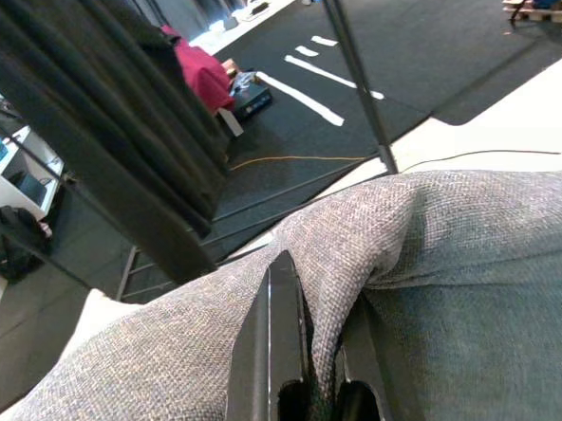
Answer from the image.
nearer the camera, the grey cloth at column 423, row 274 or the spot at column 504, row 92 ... The grey cloth at column 423, row 274.
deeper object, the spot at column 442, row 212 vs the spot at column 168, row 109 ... The spot at column 168, row 109.
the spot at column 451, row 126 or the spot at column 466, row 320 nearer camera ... The spot at column 466, row 320.
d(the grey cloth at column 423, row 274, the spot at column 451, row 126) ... 135.2 centimetres.
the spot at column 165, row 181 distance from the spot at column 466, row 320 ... 68.8 centimetres.
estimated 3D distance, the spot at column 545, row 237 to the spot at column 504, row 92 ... 144.2 centimetres.
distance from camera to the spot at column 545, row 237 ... 9.7 centimetres.
